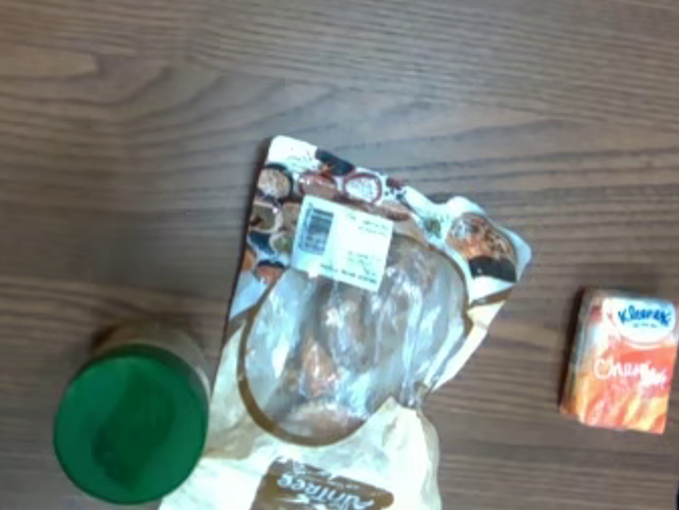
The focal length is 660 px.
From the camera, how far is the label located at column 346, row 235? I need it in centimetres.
Looks like 34.0 cm.
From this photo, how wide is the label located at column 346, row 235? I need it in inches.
Approximately 1.9 in.
